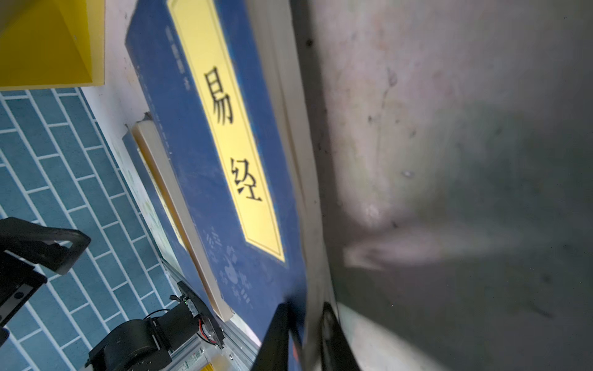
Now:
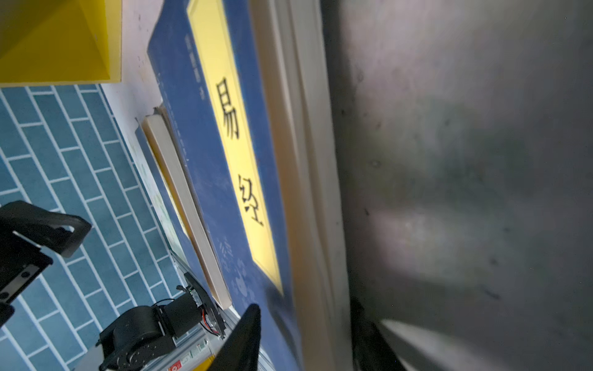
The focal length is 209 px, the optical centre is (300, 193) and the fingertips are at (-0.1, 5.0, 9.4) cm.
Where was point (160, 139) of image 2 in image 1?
[151, 144]
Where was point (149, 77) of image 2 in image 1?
[134, 77]
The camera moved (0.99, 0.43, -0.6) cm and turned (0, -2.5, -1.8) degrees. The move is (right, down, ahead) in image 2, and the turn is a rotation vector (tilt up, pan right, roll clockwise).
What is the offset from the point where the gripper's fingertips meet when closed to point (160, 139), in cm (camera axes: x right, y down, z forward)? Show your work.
Same point in image 1: (151, 144)
Lens distortion: small
With the camera's turn undone = (151, 144) rotated by (0, 2.5, 1.8) degrees = (166, 141)
Disparity in x = 166 - 160 = 6 px, too small to triangulate
Depth ≈ 17.0 cm
Right of the camera ≈ -11.5 cm
Down from the camera ≈ -4.1 cm
Offset = (right, down, depth) - fingertips = (-11.5, -4.1, 17.0) - (-0.1, 5.0, 9.4) = (-11.4, -9.1, 7.6) cm
Would the fingertips close on that exact spot? no
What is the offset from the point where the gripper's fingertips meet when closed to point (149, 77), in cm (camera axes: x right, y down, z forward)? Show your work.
Same point in image 1: (134, 77)
Lens distortion: small
With the camera's turn undone = (134, 77) rotated by (0, 2.5, 1.8) degrees = (152, 76)
Disparity in x = 152 - 149 = 3 px, too small to triangulate
Depth ≈ 20.5 cm
Right of the camera ≈ -14.9 cm
Down from the camera ≈ -10.7 cm
Offset = (right, down, depth) - fingertips = (-14.9, -10.7, 20.5) - (-0.1, 5.0, 9.4) = (-14.8, -15.7, 11.1) cm
Would the fingertips close on that exact spot? no
